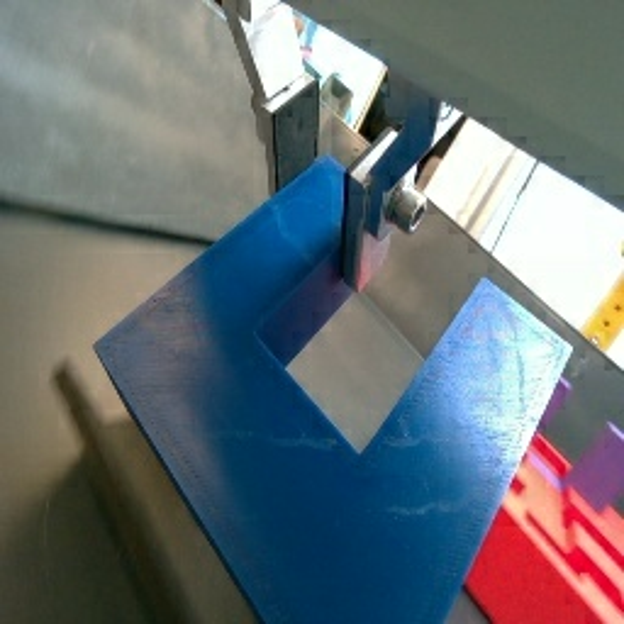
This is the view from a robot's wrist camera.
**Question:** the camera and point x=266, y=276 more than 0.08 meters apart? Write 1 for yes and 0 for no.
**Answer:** 1

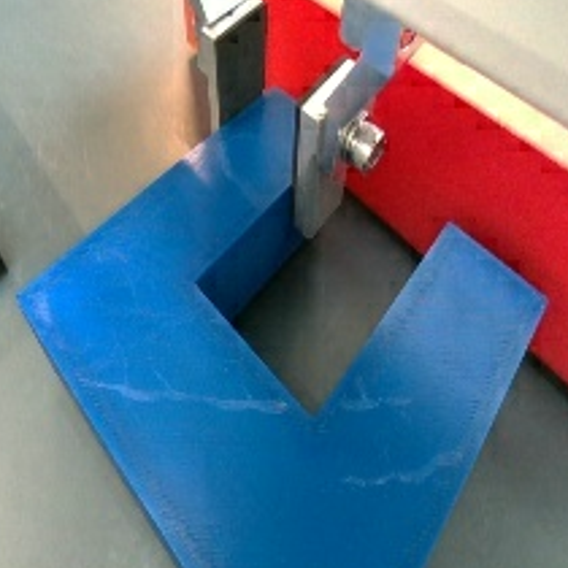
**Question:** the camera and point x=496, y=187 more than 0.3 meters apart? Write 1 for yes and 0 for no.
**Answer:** 0

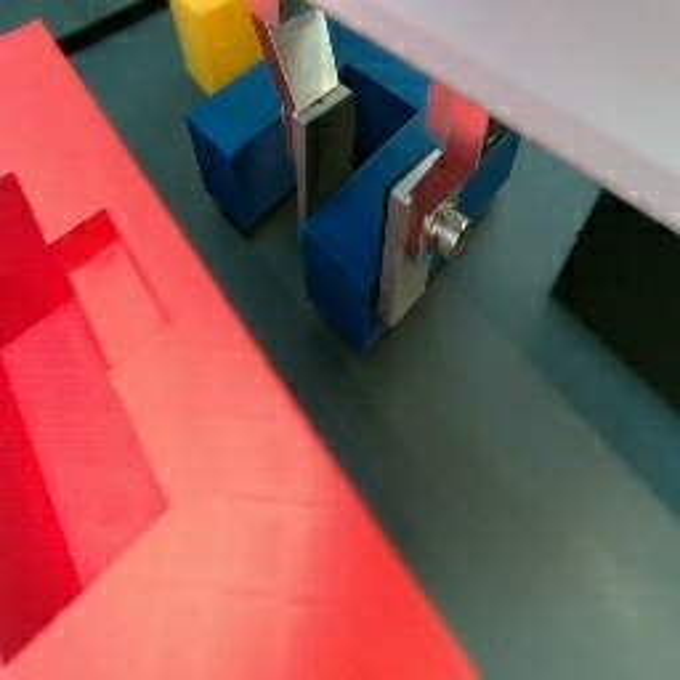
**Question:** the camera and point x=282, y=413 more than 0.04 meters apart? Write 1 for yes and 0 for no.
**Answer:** 1

